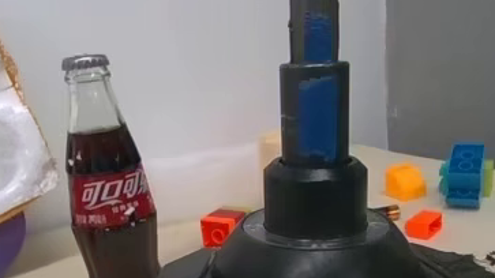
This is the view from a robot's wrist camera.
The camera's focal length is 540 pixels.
(1) Please work out how wide the blue brick @ (467, 157) is. Give it in cm. Reply in plain English.
Solution: A grasp on the blue brick @ (467, 157) requires a jaw opening of about 3 cm.
(2) What width must the gripper clear to close on the orange brick @ (404, 179) in cm? Reply in plain English.
Solution: A gripper closing on the orange brick @ (404, 179) needs an opening of about 4 cm.
(3) What depth would a depth sensor at the camera report for the blue brick @ (467, 157) in cm? Reply in plain English.
Solution: The blue brick @ (467, 157) has a depth from the camera of 53 cm.
(4) distance from the blue brick @ (467, 157) to the orange brick @ (404, 179) in cm? Reply in plain English.
Solution: The blue brick @ (467, 157) and the orange brick @ (404, 179) sit about 7 cm from each other.
